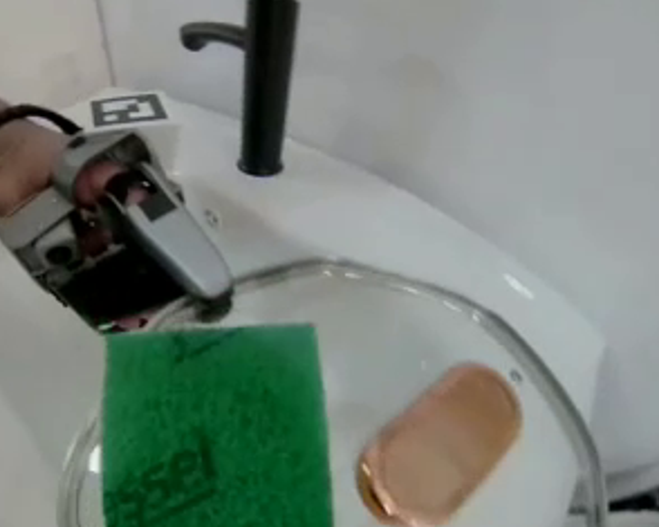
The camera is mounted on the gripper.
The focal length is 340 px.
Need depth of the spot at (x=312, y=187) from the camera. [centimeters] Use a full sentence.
The z-distance from the camera to the spot at (x=312, y=187) is 32.5 cm.
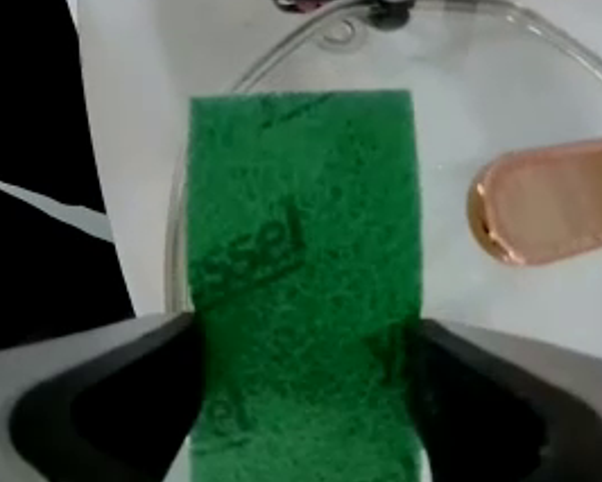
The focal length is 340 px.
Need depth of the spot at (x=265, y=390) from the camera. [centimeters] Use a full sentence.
The z-distance from the camera to the spot at (x=265, y=390) is 11.1 cm.
